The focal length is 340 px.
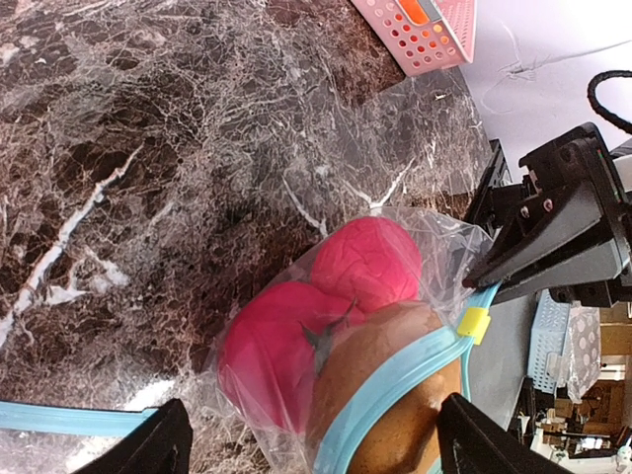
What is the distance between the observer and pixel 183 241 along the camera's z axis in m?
0.175

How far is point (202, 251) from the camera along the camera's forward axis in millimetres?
182

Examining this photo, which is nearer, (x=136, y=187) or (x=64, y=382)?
(x=64, y=382)

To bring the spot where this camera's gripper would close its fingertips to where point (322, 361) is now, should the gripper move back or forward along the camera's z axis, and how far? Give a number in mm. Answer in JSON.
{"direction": "forward", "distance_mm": 26}

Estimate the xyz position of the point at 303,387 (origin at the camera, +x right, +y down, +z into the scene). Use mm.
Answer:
(-1, 56, 119)

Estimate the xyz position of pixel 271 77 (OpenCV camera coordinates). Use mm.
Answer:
(-26, -116, 225)

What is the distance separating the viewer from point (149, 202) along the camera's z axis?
6.45 inches

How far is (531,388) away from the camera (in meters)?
0.627

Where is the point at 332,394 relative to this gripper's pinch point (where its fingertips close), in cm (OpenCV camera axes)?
(0.5, -0.4, 0.8)

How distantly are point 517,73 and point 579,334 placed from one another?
559 mm

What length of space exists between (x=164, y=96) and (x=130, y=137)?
0.110ft

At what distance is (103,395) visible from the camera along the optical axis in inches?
5.31

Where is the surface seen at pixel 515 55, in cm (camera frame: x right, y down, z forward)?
(39.4, -34.5, 49.2)

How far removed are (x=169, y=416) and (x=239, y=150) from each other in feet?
0.530

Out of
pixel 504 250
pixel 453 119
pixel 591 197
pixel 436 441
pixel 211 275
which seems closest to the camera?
pixel 436 441

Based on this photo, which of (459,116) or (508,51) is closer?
(459,116)

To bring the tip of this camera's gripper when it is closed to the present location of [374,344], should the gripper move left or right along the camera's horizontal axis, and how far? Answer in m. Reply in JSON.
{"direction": "right", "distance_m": 0.020}

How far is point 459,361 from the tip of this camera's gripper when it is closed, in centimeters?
6.0

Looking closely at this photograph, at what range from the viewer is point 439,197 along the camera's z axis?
37.9 centimetres

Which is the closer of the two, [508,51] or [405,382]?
[405,382]

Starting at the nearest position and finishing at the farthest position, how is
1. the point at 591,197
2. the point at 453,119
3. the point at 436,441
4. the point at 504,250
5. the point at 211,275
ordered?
the point at 436,441 < the point at 591,197 < the point at 504,250 < the point at 211,275 < the point at 453,119

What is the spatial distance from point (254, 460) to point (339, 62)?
325 mm

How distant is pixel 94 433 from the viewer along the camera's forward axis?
127mm

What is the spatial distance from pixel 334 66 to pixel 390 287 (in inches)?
8.22

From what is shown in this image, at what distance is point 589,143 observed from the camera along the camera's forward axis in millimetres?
123

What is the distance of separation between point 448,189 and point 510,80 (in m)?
0.350

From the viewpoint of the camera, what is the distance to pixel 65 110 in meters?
0.133
